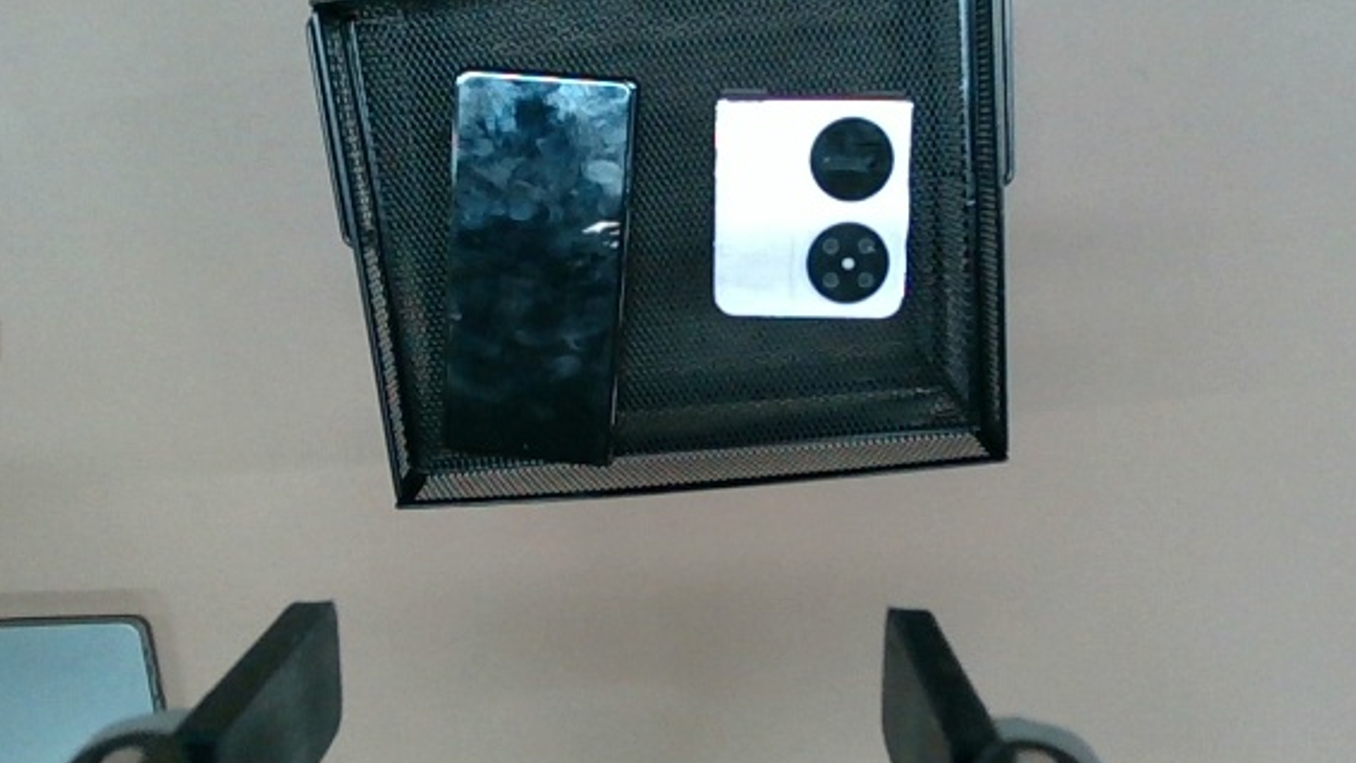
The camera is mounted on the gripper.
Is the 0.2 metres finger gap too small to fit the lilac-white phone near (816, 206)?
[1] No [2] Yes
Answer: 1
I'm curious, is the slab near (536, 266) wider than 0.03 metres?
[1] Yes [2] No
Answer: 1
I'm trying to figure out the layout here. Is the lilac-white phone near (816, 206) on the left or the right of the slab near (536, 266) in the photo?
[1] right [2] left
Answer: 1
